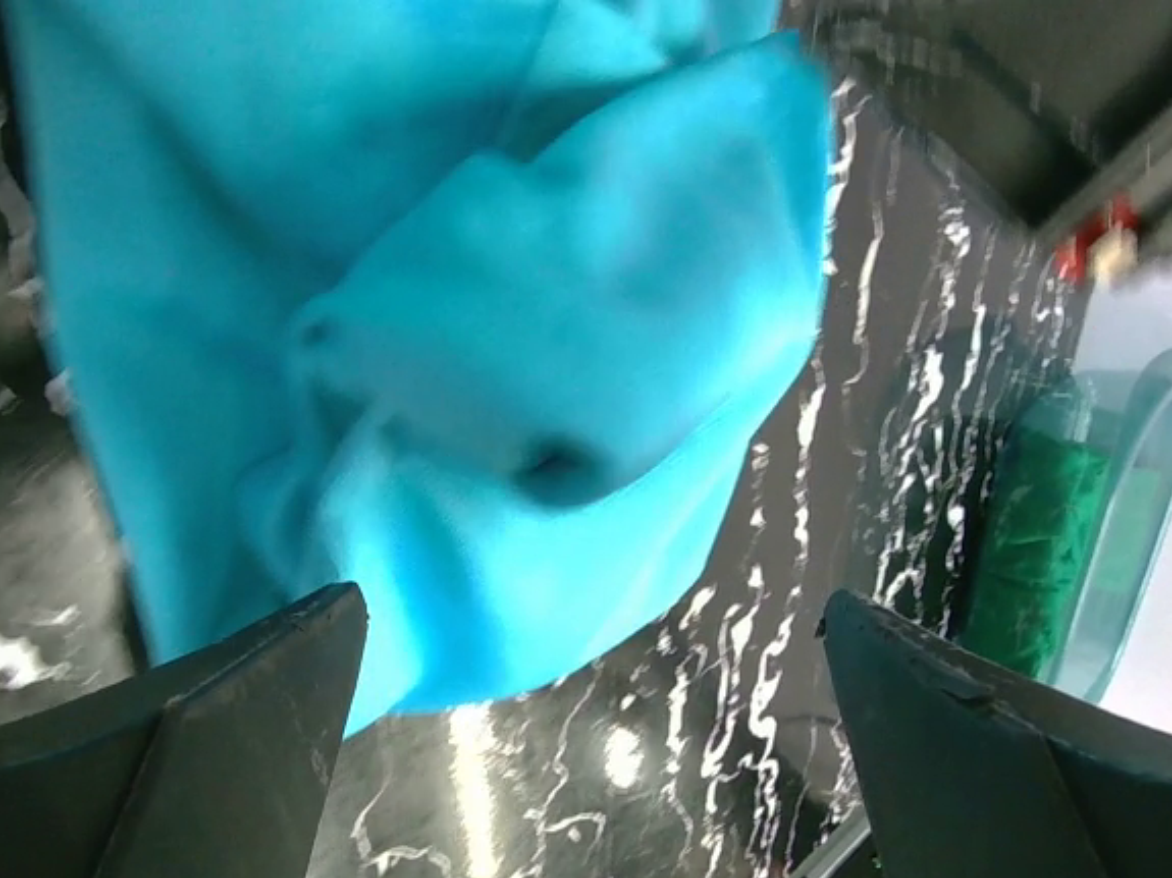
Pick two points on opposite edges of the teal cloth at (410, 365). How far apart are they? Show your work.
Real span ≈ 16.4 cm
Edges: (62, 365), (802, 365)
Span in pixels = 802 − 62 = 740 px
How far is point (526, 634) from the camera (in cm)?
19.4
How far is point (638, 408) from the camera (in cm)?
15.9
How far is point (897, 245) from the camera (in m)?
0.381
